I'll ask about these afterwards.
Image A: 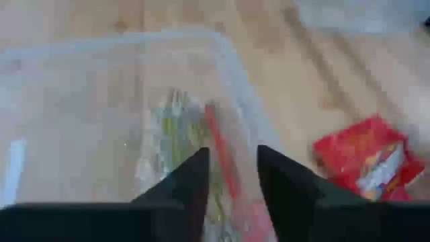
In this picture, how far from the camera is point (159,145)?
20.3 centimetres.

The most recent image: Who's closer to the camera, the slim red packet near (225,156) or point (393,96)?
The slim red packet near (225,156).

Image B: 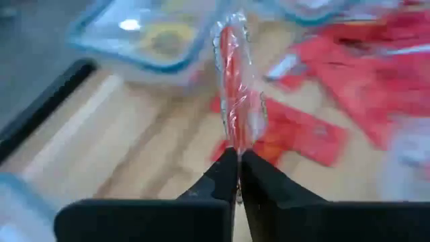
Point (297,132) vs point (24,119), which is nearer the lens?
Point (297,132).

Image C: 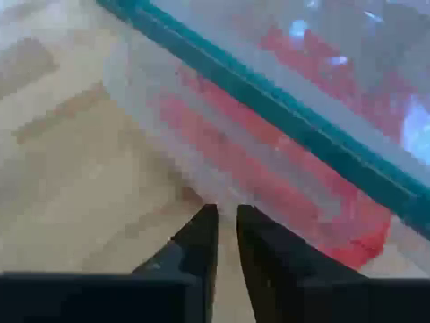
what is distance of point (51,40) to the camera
23.2 centimetres.

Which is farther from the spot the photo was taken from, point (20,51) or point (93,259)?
Point (20,51).

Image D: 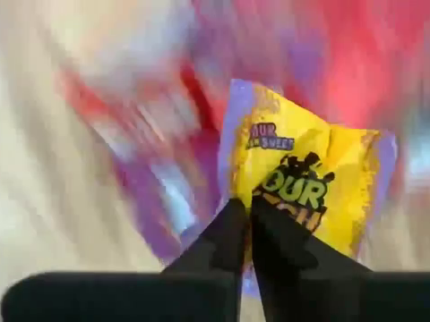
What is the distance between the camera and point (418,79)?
17.8 centimetres.

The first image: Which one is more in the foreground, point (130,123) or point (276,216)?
Point (276,216).

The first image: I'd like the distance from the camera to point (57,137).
20.0 centimetres.

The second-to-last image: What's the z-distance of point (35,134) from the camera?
19.3 centimetres.

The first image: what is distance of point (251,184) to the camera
18.9 centimetres.

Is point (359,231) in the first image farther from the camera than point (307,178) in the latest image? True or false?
False.

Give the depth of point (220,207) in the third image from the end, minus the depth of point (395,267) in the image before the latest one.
-16.9 centimetres.

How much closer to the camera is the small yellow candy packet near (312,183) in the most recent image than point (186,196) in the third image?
8.7 centimetres.

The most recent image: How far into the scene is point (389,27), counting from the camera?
18.5 centimetres.

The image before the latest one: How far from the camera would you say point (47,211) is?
17.3 centimetres.

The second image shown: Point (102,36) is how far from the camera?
26.9 centimetres.

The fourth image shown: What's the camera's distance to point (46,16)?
22.2 centimetres.

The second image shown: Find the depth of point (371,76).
25.9 centimetres.

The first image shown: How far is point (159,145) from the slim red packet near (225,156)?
6.2 centimetres.

